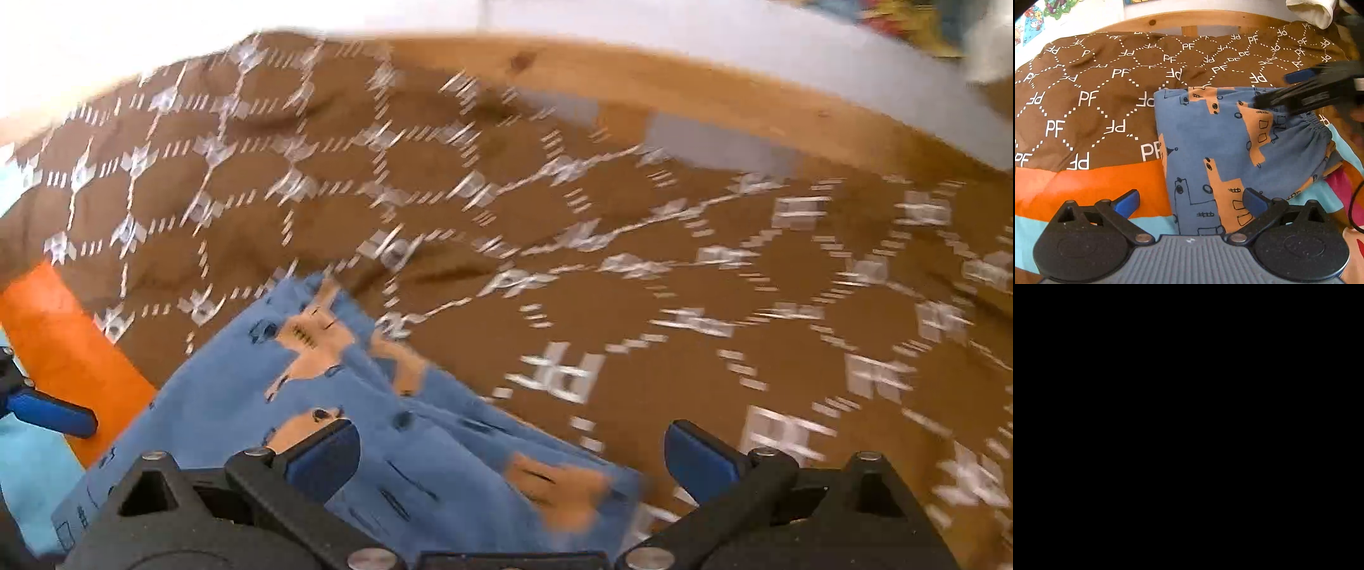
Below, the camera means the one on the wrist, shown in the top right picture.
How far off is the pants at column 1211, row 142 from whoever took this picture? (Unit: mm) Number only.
173
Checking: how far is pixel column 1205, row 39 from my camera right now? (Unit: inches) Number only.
14.8
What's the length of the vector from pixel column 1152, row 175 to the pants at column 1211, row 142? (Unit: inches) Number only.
3.0
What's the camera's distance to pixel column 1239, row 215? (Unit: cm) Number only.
13.5
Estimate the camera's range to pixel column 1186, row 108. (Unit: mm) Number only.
194
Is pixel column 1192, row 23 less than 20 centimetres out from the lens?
No
